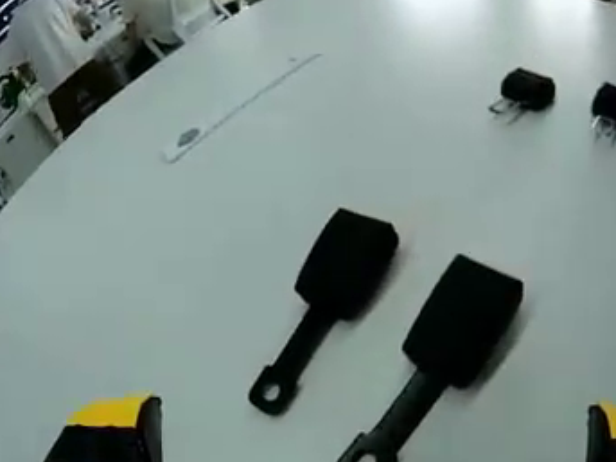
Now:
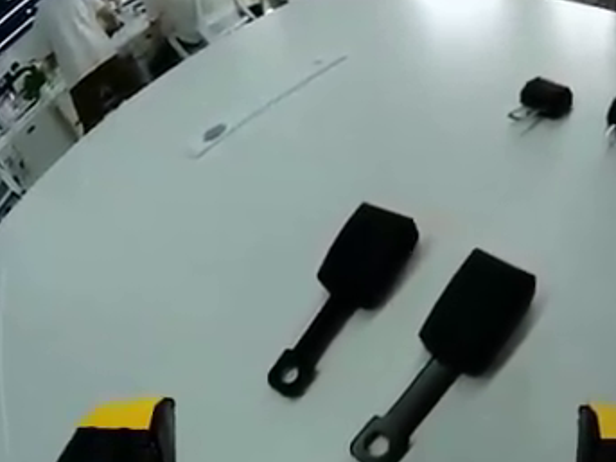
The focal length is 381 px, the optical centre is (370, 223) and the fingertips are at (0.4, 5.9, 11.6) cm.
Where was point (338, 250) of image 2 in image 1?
[315, 259]
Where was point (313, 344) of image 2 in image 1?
[293, 359]
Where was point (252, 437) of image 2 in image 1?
[237, 456]
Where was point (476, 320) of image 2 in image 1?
[461, 330]
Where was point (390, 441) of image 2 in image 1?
[377, 458]
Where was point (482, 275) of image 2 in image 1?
[466, 283]
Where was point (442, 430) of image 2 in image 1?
[433, 443]
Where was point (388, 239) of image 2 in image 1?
[367, 246]
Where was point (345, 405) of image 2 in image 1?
[329, 421]
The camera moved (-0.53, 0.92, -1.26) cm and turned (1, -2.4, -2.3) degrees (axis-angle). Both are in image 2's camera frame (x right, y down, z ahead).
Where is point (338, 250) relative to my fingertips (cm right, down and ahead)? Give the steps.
In image 1: (315, 259)
Lens distortion: small
Corrected for the turn = (315, 259) rotated by (-1, 2.4, 2.3) degrees = (330, 264)
Parallax in y = 264 - 250 = 14 px
Pixels from centre = 264 - 223 = 41 px
Depth = (focal length * move down - pixels from centre * move ahead) / parallax = (381 * 0.92 - 41 * (-1.26)) / 14 = (350.52 - (-51.66)) / 14 = 402.18 / 14 = 28.7 cm
Right of the camera = (x - centre x) * depth / focal length = (338 - 370) * 28.7 / 381 = -2.4 cm
Down from the camera = (y - centre y) * depth / focal length = (250 - 223) * 28.7 / 381 = 2.0 cm
Offset = (right, down, depth) - fingertips = (-2.4, 2.0, 28.7) - (0.4, 5.9, 11.6) = (-2.8, -3.9, 17.1) cm
Would the fingertips close on that exact spot? no
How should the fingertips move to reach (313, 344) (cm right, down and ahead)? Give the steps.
In image 1: (293, 359)
Lens distortion: too large to triangulate
Depth ≈ 25.9 cm
Right of the camera ≈ -4.1 cm
Down from the camera ≈ 8.6 cm
Offset = (right, down, depth) - fingertips = (-4.1, 8.6, 25.9) - (0.4, 5.9, 11.6) = (-4.5, 2.7, 14.3) cm
Would the fingertips close on that exact spot? no
